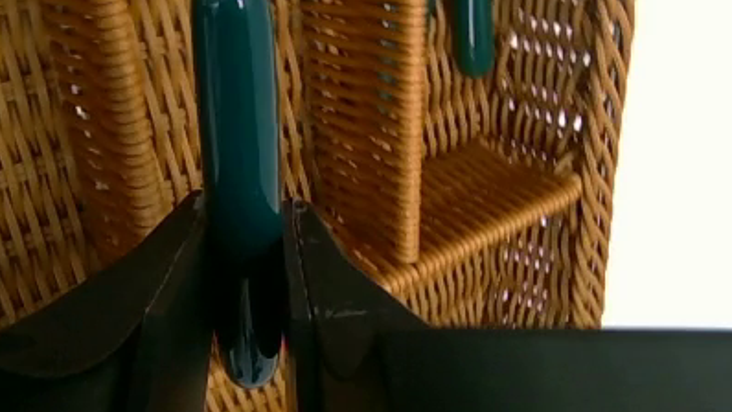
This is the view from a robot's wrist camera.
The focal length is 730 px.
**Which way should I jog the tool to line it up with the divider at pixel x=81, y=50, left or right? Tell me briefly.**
Confirmed: left.

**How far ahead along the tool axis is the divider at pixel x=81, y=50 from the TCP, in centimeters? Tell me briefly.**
3.8 cm from the fingertips.

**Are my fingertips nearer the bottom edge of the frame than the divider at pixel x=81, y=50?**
Yes.

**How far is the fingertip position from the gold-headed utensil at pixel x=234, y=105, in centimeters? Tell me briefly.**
Approximately 4.6 cm.

